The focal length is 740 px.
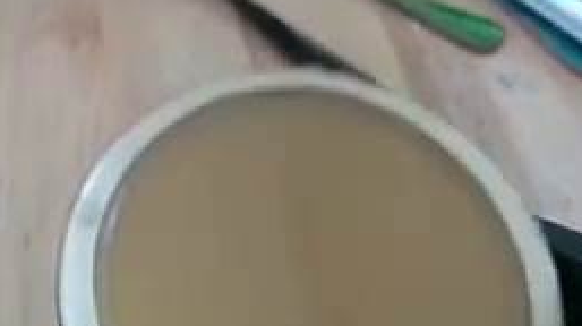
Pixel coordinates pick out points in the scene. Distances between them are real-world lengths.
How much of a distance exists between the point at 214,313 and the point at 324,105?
3.2 cm

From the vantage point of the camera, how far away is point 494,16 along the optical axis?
263mm

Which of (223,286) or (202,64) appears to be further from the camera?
(202,64)

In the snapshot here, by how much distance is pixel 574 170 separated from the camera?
236 mm

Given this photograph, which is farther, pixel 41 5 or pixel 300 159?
pixel 41 5

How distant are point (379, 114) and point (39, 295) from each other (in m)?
0.126

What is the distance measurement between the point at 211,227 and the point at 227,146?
0.038 ft

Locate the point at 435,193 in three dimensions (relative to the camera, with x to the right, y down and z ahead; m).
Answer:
(0.018, 0.004, 0.100)

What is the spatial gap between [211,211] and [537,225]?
0.041 m

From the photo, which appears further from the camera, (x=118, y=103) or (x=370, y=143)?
(x=118, y=103)

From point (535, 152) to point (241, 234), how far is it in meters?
0.163

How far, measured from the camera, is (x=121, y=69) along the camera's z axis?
0.759ft

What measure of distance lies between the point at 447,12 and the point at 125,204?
0.191 m

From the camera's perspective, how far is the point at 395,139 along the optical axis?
10.2 centimetres

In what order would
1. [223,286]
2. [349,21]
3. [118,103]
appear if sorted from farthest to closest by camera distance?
[349,21], [118,103], [223,286]

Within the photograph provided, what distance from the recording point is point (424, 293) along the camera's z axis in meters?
0.094

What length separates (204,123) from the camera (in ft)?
0.324

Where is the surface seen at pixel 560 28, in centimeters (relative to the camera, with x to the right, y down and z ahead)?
(8.8, -4.6, 26.2)

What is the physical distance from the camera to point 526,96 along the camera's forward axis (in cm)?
24.8

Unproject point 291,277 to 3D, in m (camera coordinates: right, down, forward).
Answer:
(0.000, 0.014, 0.094)

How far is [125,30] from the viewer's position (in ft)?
0.786

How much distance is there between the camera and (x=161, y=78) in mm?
232

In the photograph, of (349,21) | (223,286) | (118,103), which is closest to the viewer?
(223,286)
